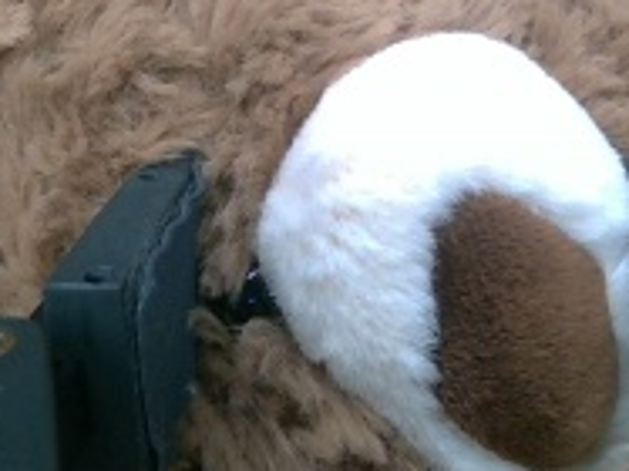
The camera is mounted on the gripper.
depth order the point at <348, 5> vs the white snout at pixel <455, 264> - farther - The point at <348, 5>
